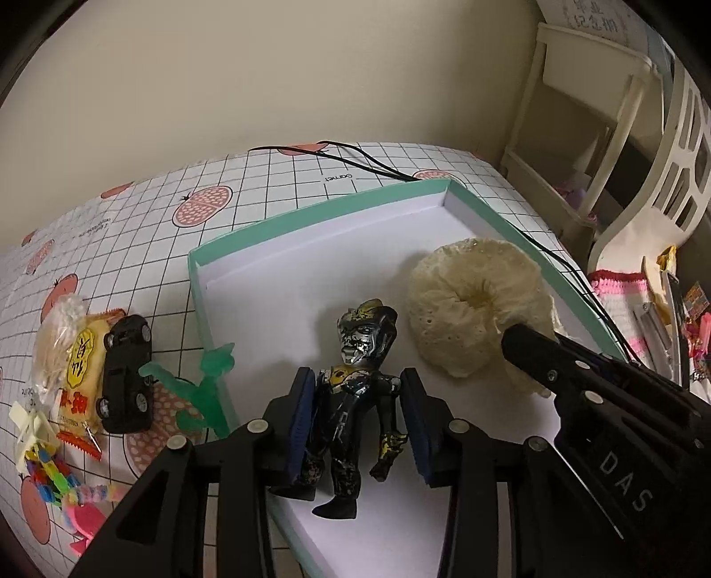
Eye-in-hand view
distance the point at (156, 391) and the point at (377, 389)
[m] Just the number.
0.133

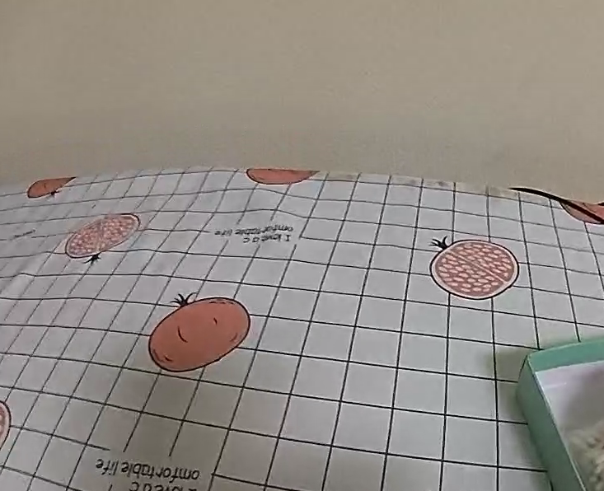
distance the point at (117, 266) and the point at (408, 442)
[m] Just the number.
0.279

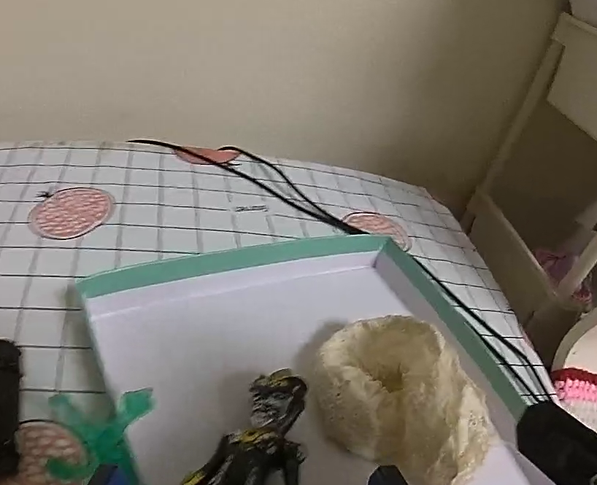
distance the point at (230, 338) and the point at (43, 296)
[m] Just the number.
0.122

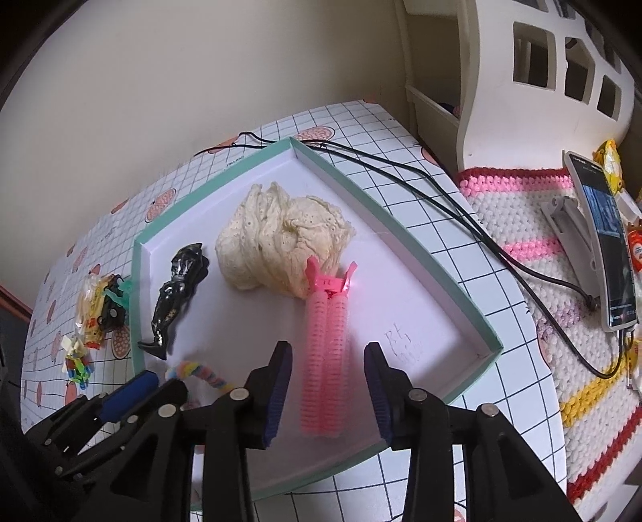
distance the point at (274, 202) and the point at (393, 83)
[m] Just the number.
0.411

